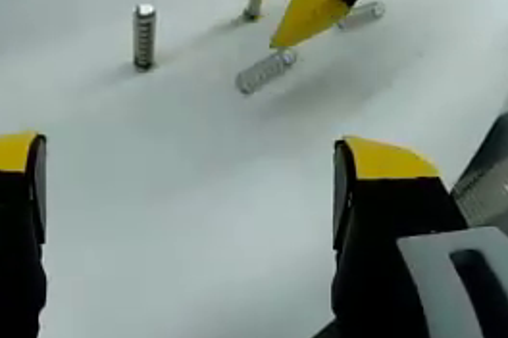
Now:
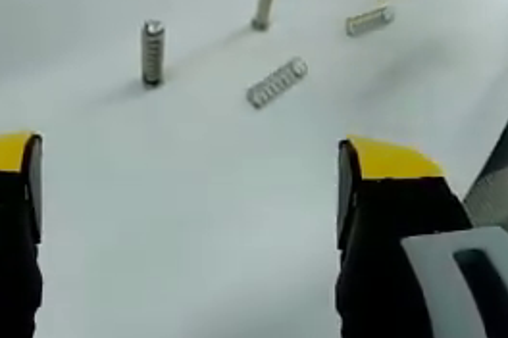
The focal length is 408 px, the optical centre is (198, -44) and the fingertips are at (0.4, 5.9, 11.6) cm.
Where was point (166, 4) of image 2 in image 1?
out of view
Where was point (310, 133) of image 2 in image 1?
[299, 122]
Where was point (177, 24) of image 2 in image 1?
[169, 10]
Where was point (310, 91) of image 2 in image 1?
[299, 80]
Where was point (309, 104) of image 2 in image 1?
[298, 94]
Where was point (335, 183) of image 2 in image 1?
[331, 182]
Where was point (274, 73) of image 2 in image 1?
[262, 61]
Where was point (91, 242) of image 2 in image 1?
[84, 223]
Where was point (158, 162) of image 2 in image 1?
[148, 144]
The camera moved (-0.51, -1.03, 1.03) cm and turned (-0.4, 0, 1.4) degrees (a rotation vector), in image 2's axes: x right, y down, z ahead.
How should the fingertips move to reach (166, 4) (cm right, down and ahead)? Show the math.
In image 1: out of view, so can't triangulate
Estimated depth ~ 36.4 cm
Right of the camera = (x - centre x) * depth / focal length = (166 - 198) * 36.4 / 408 = -2.9 cm
Down from the camera = (y - centre y) * depth / focal length = (4 - (-44)) * 36.4 / 408 = 4.3 cm
From the fingertips = (right, down, depth) - fingertips = (-2.9, 4.3, 36.4) - (0.4, 5.9, 11.6) = (-3.3, -1.6, 24.8) cm
Is that point where the fingertips would close? no
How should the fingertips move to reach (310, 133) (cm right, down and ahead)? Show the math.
In image 1: (299, 122)
Lens distortion: too large to triangulate
Estimated depth ~ 25.9 cm
Right of the camera ~ 7.9 cm
Down from the camera ~ 12.4 cm
From the fingertips = (right, down, depth) - fingertips = (7.9, 12.4, 25.9) - (0.4, 5.9, 11.6) = (7.5, 6.5, 14.3) cm
Is that point where the fingertips would close? no
